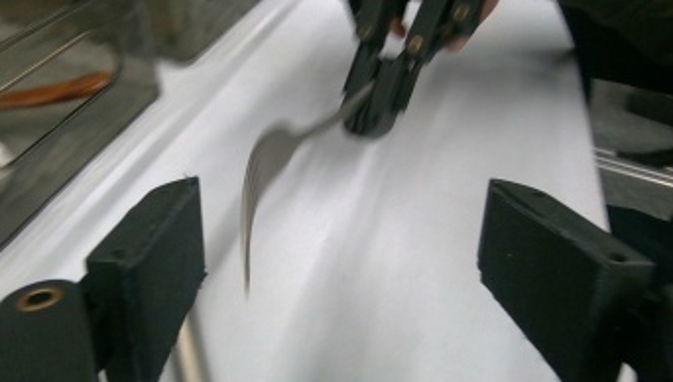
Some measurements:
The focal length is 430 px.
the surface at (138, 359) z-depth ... 6.8 centimetres
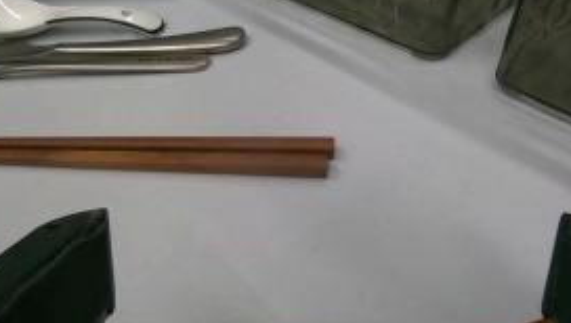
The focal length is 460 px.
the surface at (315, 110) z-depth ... 20.2 centimetres
